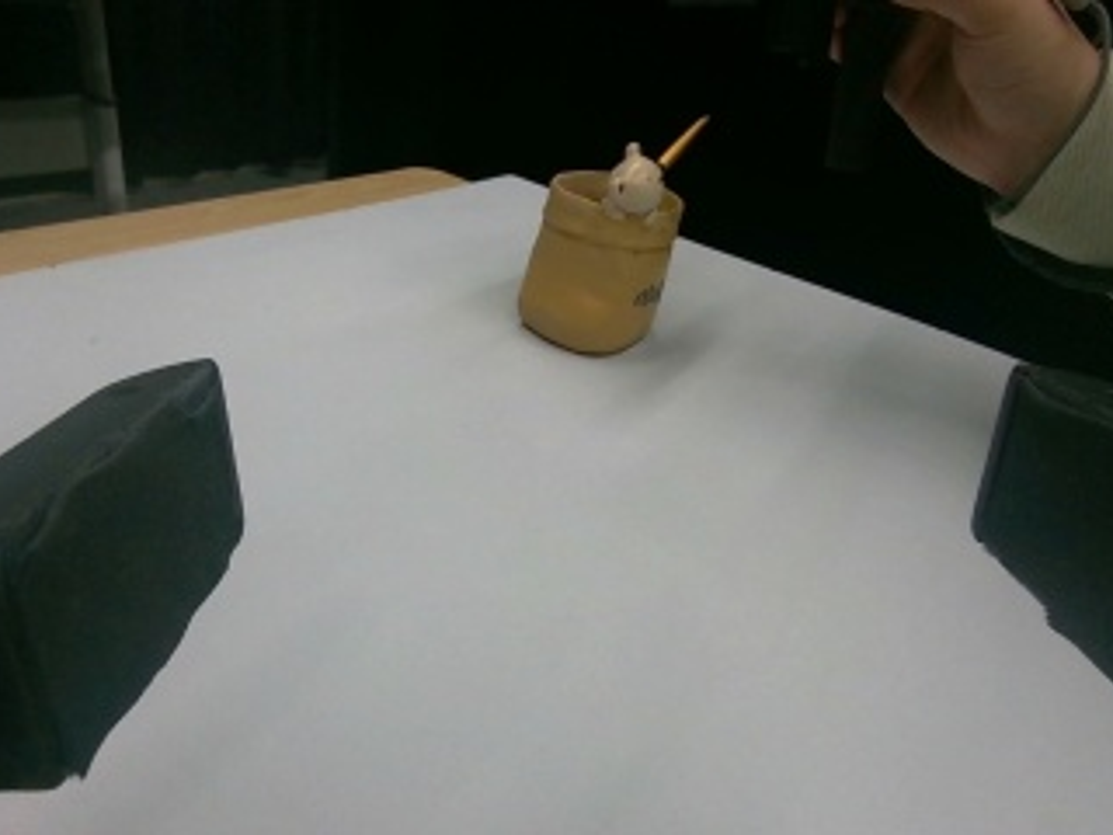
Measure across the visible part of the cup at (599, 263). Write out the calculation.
Real span ≈ 7.1 cm
Opposite edges: (532, 244), (662, 282)
Span in the image = √((662 − 532)² + (282 − 244)²) = 135 px
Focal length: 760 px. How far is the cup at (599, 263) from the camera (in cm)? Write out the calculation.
Depth = focal length × real span ÷ span in the image = 760 × 7.1 ÷ 135 = 40.0 cm
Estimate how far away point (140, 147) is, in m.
2.215
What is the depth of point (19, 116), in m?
1.507
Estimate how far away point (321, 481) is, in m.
0.277
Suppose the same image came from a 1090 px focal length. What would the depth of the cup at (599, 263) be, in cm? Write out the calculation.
Depth = focal length × real span ÷ span in the image = 1090 × 7.1 ÷ 135 = 57.3 cm
